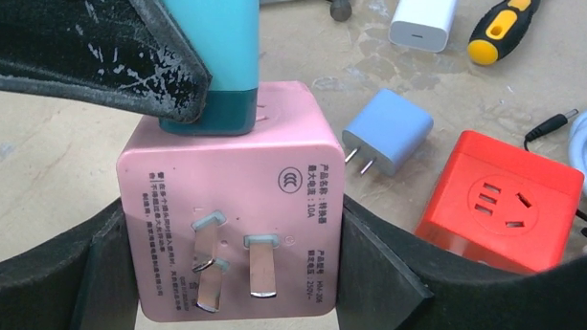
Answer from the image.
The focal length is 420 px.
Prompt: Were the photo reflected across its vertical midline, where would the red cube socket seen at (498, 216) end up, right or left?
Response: left

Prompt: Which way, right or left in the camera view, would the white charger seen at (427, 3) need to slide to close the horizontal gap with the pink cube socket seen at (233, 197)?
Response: left

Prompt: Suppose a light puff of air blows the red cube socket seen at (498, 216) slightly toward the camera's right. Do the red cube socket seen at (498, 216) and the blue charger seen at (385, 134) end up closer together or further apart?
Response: further apart

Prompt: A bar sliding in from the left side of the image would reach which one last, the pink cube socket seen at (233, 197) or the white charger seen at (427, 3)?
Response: the white charger

